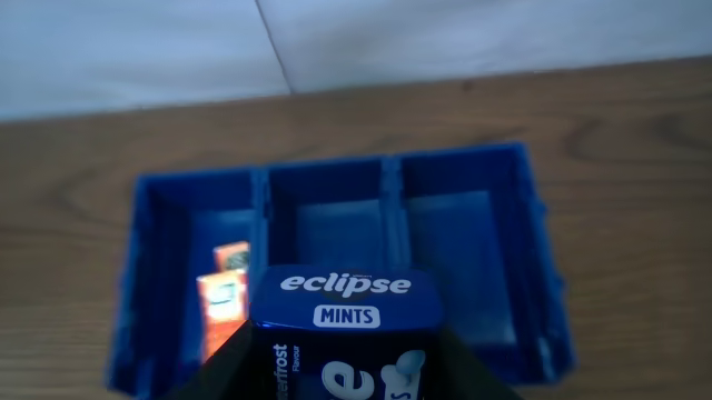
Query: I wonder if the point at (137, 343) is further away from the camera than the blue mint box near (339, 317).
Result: yes
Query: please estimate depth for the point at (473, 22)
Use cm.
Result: 30.6 centimetres
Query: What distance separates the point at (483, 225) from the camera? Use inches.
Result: 12.8 inches
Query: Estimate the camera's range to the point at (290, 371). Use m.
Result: 0.067 metres
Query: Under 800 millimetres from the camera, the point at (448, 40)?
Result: yes
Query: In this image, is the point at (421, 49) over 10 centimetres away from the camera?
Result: yes
